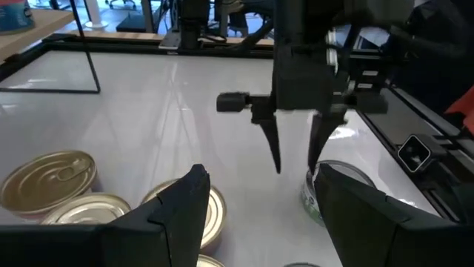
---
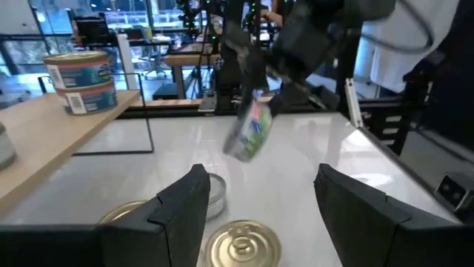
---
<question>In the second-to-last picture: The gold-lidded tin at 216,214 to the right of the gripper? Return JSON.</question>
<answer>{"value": false}</answer>
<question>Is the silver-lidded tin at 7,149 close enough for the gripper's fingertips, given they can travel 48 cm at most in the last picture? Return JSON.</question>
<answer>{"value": true}</answer>
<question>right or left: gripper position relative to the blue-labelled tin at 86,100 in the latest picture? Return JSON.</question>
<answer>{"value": "right"}</answer>
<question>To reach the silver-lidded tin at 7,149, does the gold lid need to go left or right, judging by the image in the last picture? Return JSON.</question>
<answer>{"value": "left"}</answer>
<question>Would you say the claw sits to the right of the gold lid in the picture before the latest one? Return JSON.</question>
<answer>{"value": true}</answer>
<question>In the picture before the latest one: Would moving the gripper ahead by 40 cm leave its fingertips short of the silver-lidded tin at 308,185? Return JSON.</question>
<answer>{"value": false}</answer>
